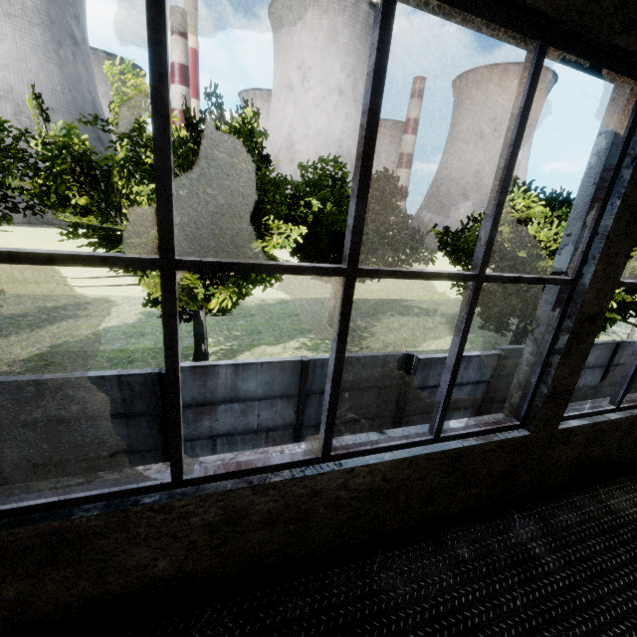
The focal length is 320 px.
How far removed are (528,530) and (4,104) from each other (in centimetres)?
7300

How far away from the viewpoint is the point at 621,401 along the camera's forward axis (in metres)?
3.21

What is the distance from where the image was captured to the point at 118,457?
657 cm

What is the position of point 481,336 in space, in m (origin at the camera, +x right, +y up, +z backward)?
(11.18, -1.26, -21.88)

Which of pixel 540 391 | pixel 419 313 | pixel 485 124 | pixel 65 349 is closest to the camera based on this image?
pixel 540 391

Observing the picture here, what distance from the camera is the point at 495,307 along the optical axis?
42.3 feet

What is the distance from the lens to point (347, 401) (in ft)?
26.8

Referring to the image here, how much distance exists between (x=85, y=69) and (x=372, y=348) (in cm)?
7280

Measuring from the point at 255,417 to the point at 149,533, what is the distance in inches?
225

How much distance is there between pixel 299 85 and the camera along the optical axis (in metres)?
62.0

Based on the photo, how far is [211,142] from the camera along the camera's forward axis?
33.2 ft

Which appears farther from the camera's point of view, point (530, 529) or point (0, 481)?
point (0, 481)

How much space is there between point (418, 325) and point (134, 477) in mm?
22351

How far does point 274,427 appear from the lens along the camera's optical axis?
768 centimetres

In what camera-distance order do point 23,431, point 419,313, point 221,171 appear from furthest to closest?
point 419,313, point 221,171, point 23,431

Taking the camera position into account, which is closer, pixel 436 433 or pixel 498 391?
pixel 436 433

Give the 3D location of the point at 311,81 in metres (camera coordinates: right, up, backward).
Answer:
(-1.43, 45.63, -61.22)

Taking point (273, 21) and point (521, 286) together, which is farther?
point (273, 21)

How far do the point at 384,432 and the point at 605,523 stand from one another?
252cm

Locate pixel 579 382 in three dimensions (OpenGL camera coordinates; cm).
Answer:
(928, -228, -1131)

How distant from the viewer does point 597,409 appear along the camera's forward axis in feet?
10.3

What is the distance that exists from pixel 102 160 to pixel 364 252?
507 inches

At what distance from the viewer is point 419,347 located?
18.8 meters
